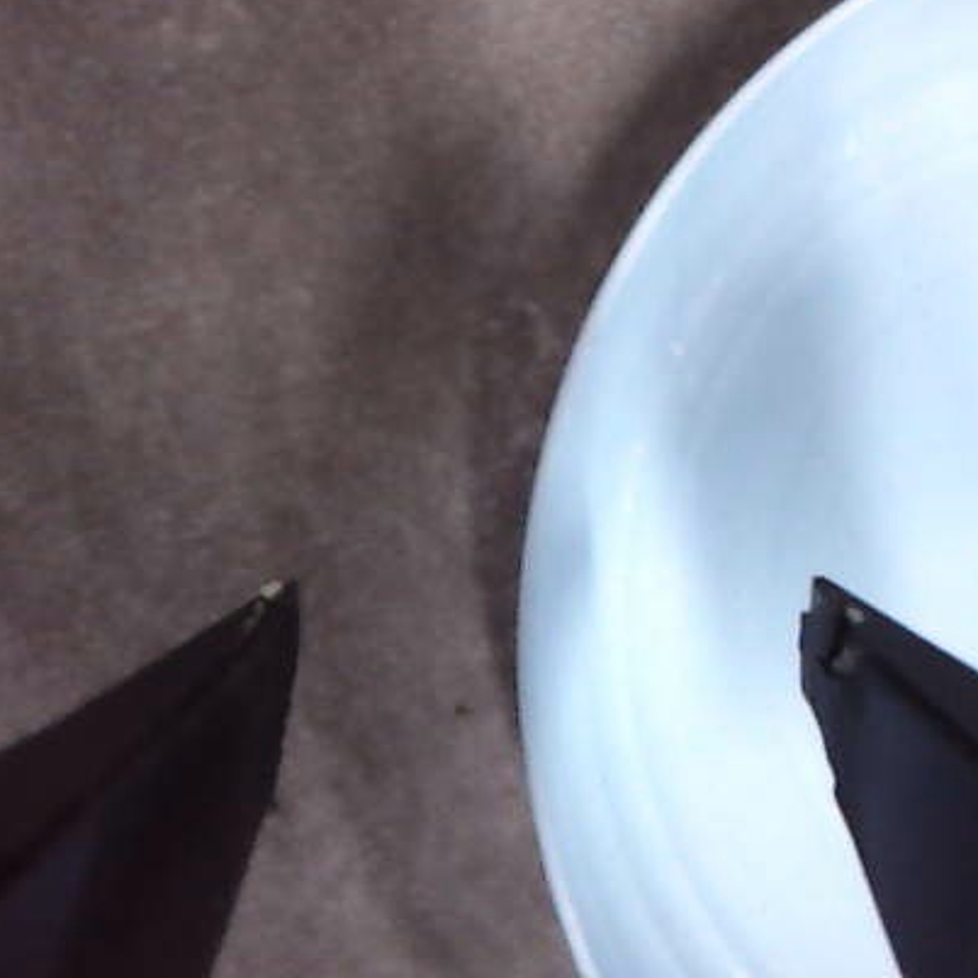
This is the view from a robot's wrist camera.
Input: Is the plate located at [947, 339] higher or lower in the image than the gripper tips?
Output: higher
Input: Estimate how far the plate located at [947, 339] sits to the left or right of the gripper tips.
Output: 6.1 centimeters to the right
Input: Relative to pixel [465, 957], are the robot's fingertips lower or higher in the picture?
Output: higher
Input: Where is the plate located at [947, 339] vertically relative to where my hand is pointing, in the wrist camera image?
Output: 2.0 centimeters up
